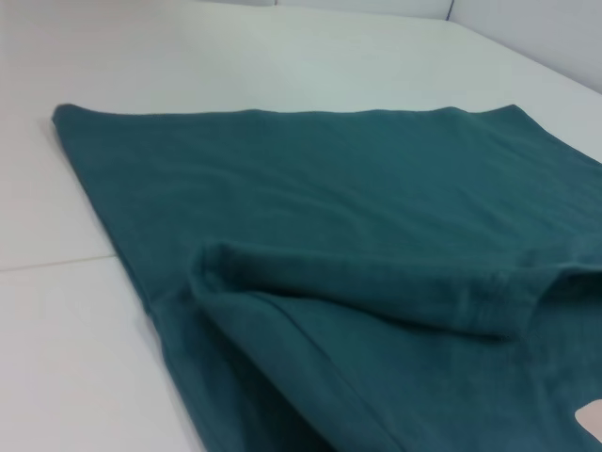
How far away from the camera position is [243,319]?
28.9cm

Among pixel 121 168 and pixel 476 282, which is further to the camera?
pixel 121 168

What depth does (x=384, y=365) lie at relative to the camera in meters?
0.294

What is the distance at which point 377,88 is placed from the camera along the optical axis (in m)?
0.681

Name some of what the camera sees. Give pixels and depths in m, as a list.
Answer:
- folded ridge (376, 283): 0.306 m

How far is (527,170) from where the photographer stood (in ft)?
1.820

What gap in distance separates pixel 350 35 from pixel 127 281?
0.665 metres

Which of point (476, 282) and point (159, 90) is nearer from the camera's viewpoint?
point (476, 282)

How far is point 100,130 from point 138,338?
0.725ft

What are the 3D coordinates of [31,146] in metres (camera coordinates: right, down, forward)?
(-0.187, -0.059, 0.411)

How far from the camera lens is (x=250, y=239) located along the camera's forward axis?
1.202 ft

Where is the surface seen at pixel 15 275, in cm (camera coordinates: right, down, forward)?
(-14.5, 2.4, 30.0)

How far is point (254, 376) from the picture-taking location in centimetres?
27.1

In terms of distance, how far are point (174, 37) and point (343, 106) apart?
0.232m

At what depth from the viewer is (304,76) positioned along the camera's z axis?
2.184 feet

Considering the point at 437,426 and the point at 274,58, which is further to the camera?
the point at 274,58

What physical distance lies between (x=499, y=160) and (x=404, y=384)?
1.126 ft

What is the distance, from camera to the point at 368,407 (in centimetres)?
26.8
